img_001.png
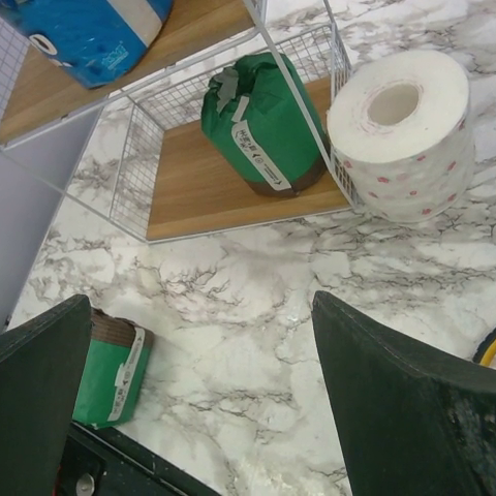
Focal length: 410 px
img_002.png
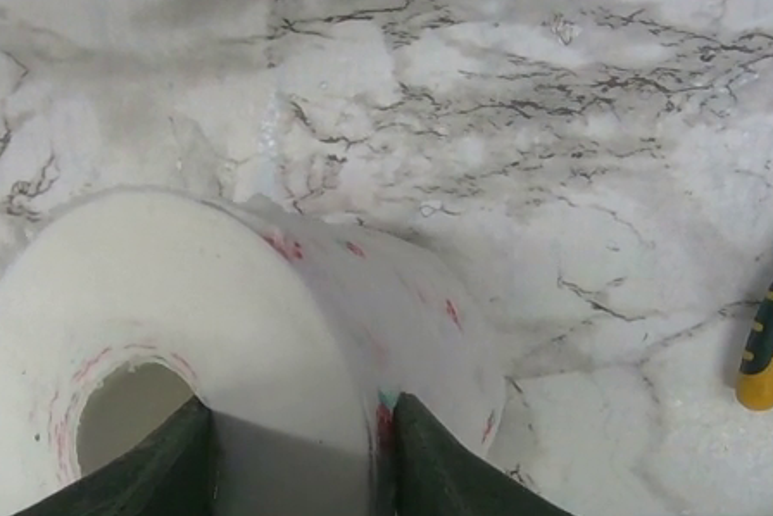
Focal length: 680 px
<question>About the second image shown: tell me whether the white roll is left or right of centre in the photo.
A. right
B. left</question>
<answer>B</answer>
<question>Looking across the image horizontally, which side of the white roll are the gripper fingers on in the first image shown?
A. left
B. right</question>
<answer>A</answer>
